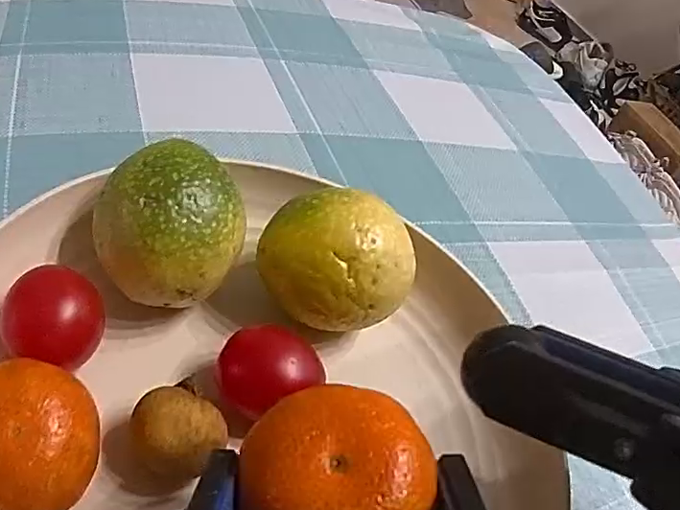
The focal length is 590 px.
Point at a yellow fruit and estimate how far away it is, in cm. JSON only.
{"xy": [335, 259], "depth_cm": 17.4}
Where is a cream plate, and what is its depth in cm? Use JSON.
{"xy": [454, 329], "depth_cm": 21.7}
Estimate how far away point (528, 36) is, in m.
1.910
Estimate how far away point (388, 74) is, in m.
0.356
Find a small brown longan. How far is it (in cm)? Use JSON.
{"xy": [178, 430], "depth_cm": 14.4}
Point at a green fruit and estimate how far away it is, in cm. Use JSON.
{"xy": [168, 222], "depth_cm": 16.0}
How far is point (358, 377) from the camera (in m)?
0.201
